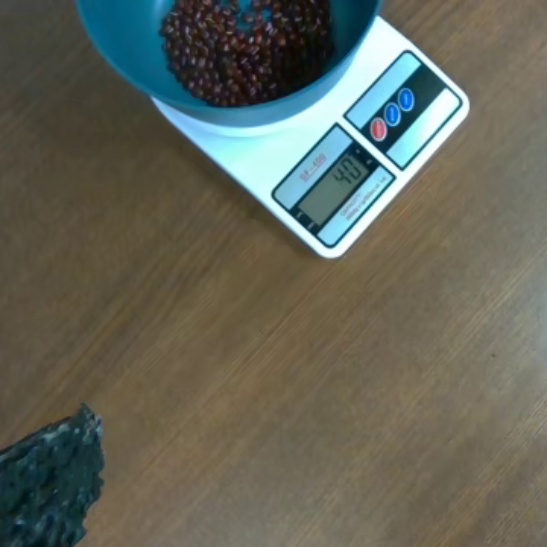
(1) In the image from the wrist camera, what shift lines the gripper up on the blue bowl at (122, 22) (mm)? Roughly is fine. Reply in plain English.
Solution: I'd say 127mm left and 79mm up.
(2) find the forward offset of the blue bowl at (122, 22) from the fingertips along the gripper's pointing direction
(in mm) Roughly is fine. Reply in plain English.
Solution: The blue bowl at (122, 22) is 254mm ahead.
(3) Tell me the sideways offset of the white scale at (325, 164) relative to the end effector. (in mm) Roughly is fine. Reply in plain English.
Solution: That's 8mm left.
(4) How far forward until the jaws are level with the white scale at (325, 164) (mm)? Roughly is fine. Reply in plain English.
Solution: 261mm in the pointing direction.
